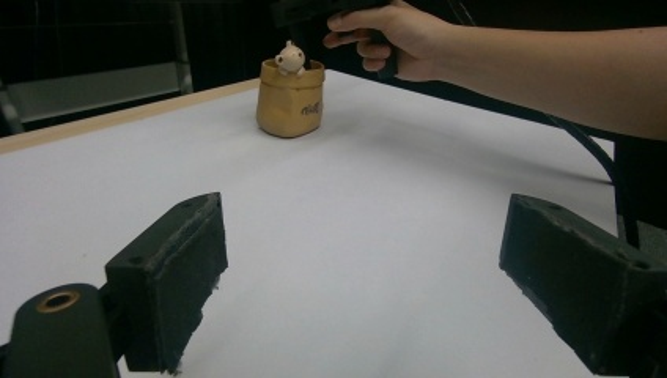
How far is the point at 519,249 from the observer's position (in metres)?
0.092

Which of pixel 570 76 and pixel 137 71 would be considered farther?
pixel 137 71

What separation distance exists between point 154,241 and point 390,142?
0.377 metres

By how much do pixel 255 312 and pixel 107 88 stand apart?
1802mm

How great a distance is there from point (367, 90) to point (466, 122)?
17.6 centimetres

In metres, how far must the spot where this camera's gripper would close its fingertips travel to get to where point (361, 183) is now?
0.225

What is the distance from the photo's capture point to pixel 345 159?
14.83 inches

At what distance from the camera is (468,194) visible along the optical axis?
339 mm

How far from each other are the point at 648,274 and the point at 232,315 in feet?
0.621

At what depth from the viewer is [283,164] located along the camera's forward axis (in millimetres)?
356

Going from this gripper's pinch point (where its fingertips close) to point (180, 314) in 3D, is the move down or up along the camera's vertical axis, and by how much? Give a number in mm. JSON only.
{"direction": "down", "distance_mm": 20}

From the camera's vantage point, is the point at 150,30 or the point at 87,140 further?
the point at 150,30

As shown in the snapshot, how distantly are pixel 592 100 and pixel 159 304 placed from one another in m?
0.368

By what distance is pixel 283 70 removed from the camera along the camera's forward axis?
364 millimetres

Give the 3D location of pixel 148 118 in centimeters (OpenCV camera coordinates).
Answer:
(-22.8, -8.7, 41.9)

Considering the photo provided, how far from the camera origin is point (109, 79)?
1.580 meters

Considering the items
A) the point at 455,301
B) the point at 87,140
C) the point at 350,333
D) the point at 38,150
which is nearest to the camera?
the point at 350,333

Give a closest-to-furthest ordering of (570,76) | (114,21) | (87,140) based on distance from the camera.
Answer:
(570,76)
(87,140)
(114,21)

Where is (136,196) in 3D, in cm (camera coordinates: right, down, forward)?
(-16.8, 0.6, 28.8)

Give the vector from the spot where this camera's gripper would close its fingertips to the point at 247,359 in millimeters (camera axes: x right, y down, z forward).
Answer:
(-55, 82, 64)

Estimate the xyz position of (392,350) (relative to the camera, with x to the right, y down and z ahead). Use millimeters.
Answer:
(33, 90, 191)

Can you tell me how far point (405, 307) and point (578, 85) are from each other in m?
0.254

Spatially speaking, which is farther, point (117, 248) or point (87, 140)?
point (87, 140)

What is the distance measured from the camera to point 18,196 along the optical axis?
274 mm

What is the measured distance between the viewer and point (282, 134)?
40.2 cm

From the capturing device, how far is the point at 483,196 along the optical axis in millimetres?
340

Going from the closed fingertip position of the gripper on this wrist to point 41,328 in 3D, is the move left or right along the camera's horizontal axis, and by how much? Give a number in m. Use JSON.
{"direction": "left", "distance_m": 0.055}
